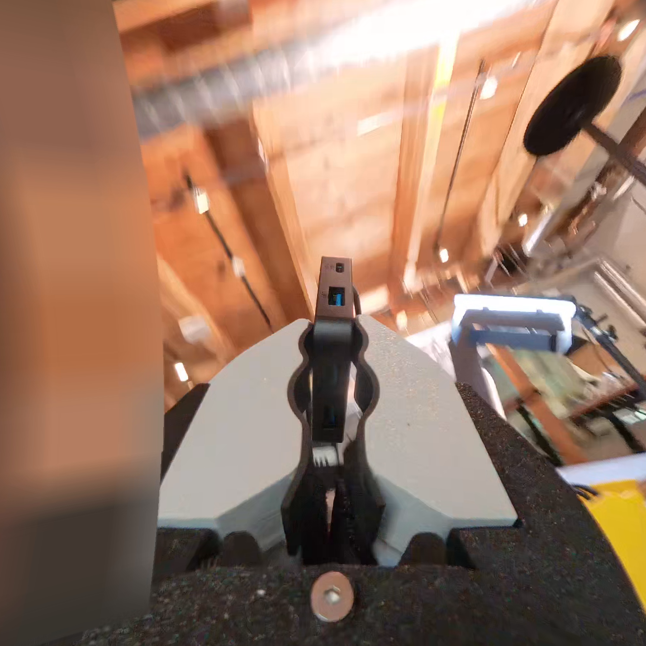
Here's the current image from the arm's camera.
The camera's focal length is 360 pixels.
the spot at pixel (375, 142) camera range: 3.26 metres.
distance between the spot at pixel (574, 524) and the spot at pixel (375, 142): 3.60 metres.
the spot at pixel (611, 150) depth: 1.40 metres.
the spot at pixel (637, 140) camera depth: 4.16 metres.
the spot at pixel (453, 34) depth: 1.87 metres.
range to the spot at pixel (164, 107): 1.66 metres.
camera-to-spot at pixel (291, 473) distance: 0.07 metres.
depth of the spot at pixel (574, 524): 0.06 metres.
